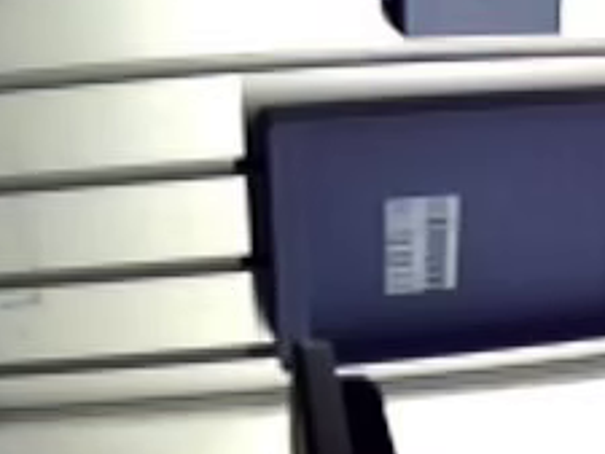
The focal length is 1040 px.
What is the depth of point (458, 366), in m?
0.537
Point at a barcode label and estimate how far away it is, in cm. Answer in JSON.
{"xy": [423, 218], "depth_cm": 49.3}
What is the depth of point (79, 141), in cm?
47.3
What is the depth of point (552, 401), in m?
0.538
